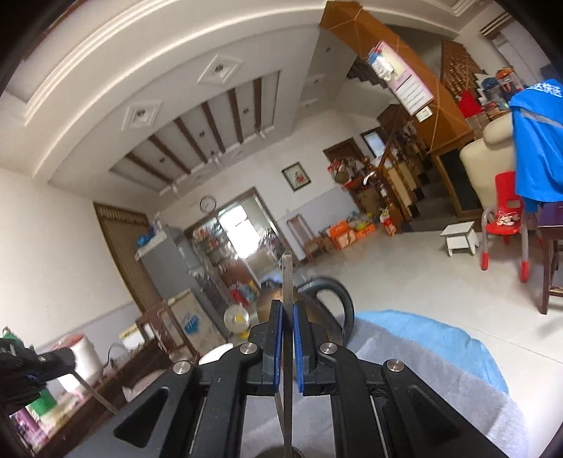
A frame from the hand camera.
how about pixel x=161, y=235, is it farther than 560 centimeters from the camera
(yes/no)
No.

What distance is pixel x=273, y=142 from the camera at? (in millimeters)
4543 millimeters.

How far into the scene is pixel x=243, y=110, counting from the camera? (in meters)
2.81 meters.

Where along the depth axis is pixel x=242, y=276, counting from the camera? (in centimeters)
457 centimeters.

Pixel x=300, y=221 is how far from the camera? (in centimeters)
473 centimeters.

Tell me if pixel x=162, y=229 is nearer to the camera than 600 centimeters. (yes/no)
Yes.

